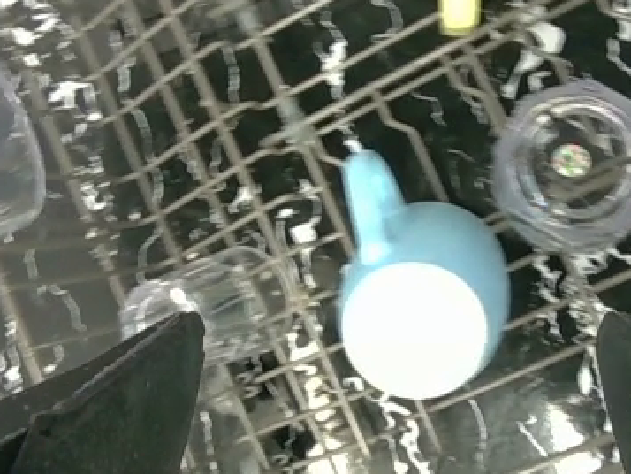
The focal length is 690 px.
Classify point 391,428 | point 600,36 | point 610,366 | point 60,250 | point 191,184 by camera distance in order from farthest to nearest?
point 60,250 > point 191,184 > point 391,428 > point 600,36 > point 610,366

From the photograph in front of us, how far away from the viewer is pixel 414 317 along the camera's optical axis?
0.900 feet

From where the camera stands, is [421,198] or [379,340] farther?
[421,198]

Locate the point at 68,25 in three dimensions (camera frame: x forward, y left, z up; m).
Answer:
(0.500, 0.169, 0.146)

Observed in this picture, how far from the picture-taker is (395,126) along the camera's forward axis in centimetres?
42.3

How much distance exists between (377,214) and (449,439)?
0.606 feet

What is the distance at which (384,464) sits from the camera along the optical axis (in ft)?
1.408

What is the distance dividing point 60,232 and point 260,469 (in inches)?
8.40

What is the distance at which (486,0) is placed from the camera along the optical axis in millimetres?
402

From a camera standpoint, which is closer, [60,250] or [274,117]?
[274,117]

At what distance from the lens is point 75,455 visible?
0.097 m

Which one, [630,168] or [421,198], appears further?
[421,198]

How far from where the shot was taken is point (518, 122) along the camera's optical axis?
27.9 cm

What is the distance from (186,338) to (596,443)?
0.323 meters

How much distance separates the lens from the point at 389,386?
28.2 cm

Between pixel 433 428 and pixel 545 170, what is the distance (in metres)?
0.205

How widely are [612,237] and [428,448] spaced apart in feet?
0.669

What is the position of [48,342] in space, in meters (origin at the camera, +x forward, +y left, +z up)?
(0.510, 0.185, -0.074)

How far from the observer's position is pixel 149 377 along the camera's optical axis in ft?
0.405

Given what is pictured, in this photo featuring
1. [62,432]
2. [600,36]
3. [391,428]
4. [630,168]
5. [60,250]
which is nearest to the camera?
[62,432]

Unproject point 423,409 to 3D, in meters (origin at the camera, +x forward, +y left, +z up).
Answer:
(0.419, -0.066, -0.105)

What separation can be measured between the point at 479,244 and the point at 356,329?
7.2cm

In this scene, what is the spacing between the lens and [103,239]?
0.493 metres
